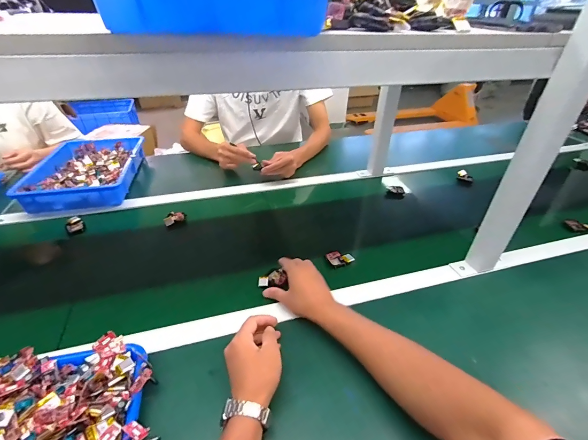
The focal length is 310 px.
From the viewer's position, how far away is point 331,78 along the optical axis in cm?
37.7

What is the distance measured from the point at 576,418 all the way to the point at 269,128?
1040mm

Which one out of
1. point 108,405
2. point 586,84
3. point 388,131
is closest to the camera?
point 108,405

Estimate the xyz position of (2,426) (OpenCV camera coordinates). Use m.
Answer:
(-0.308, 0.219, 0.325)

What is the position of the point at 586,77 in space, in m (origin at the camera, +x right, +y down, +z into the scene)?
(0.402, -0.196, 0.423)

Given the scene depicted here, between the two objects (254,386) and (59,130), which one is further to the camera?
(59,130)

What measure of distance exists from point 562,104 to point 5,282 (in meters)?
1.424

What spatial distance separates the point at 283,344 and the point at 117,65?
1.362ft

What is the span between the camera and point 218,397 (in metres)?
0.430

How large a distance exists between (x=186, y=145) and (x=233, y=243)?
42.4 cm

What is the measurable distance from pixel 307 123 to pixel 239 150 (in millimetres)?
464

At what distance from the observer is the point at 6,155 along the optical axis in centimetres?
85.4

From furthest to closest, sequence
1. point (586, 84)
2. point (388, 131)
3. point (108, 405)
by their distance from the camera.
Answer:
point (388, 131)
point (586, 84)
point (108, 405)

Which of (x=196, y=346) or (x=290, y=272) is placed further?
(x=290, y=272)

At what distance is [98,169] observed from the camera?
873 millimetres

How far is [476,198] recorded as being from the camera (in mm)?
861

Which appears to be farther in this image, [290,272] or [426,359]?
[290,272]

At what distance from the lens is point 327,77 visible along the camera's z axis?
0.374 metres

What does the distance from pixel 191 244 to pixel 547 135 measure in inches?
30.73

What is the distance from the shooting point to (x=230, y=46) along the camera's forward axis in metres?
0.309

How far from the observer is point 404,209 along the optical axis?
0.880 m

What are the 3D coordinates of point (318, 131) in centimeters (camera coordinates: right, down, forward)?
(8.5, -31.0, 108.0)

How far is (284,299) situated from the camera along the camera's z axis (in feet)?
1.707
